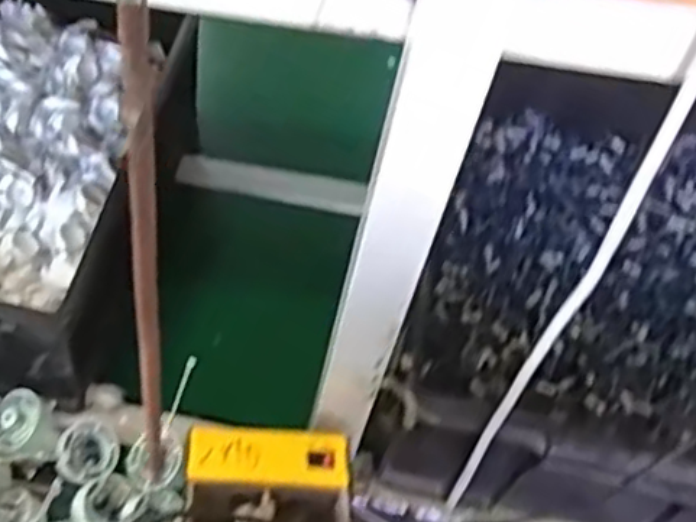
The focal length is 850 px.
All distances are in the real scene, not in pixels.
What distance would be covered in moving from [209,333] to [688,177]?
0.565m

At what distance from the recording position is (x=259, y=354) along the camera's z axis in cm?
92.2

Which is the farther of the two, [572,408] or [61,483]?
[572,408]

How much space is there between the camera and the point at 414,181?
0.479m

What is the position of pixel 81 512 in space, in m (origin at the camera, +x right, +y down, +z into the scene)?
(-0.238, 0.224, 0.740)

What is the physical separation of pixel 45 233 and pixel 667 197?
0.684 meters

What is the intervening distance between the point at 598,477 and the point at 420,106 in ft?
1.253

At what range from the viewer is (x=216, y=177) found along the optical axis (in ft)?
3.418

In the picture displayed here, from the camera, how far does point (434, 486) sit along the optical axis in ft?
2.715

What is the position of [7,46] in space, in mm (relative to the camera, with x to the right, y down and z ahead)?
(-364, -230, 853)

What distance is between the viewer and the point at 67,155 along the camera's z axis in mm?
834

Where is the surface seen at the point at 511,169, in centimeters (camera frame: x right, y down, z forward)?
(18.3, -10.7, 101.6)

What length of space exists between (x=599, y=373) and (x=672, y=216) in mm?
240

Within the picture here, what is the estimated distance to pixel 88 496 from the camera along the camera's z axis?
748mm

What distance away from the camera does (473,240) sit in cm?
94.9

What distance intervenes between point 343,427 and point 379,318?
0.484 ft

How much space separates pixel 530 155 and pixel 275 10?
24.95 inches

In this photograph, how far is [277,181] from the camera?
1050 mm

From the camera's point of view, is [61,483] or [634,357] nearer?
[61,483]

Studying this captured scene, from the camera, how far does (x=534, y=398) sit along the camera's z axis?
853 mm
